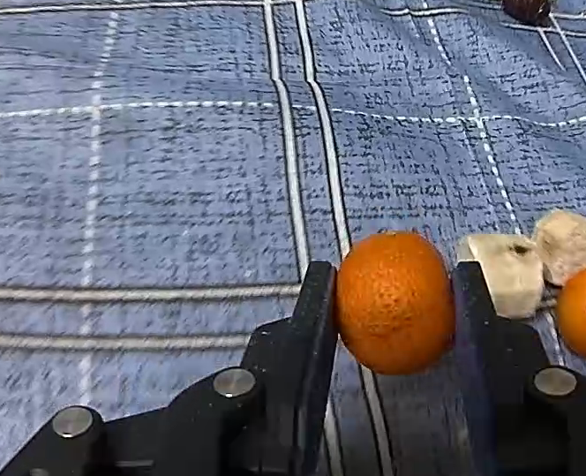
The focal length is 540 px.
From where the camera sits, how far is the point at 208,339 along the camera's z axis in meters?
0.165

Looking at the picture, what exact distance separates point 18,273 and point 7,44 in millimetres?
107

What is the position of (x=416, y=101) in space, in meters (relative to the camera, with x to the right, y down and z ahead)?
(0.052, -0.058, 0.221)

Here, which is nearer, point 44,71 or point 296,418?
point 296,418

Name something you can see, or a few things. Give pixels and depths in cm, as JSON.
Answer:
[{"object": "blue checked cloth", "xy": [116, 72], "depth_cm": 20.4}]

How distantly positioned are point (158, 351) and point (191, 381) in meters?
0.013

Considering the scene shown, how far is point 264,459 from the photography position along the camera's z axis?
75mm

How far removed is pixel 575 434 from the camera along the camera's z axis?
66mm

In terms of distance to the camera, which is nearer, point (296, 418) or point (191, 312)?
point (296, 418)

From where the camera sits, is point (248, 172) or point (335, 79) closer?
point (248, 172)

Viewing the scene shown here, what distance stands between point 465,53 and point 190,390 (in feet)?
0.715

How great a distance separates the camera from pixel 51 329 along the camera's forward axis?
15.8 cm

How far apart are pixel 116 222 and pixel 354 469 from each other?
0.108 metres

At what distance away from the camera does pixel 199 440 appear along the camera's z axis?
0.074 metres

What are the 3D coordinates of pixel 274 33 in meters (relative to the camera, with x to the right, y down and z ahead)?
(-0.010, -0.088, 0.226)

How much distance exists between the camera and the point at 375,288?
4.32 inches

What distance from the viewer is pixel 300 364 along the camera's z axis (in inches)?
3.60

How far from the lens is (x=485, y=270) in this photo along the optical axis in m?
0.158
